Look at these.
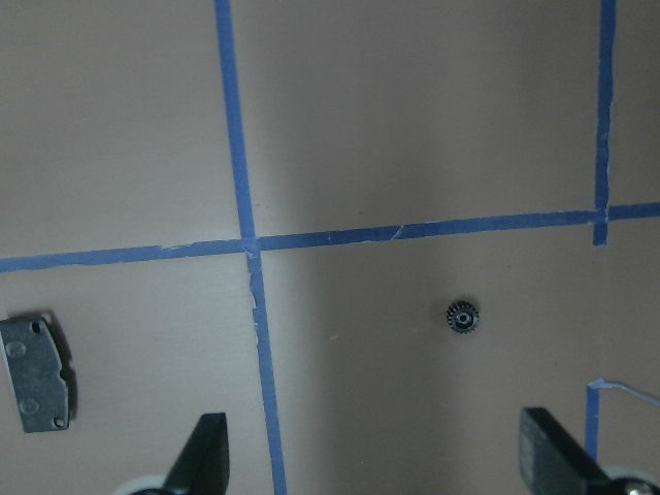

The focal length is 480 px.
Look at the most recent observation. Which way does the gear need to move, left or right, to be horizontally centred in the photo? left
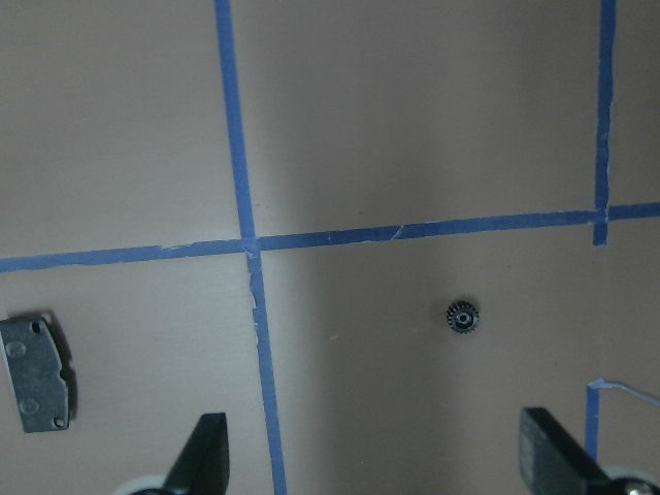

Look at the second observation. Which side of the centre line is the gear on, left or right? right
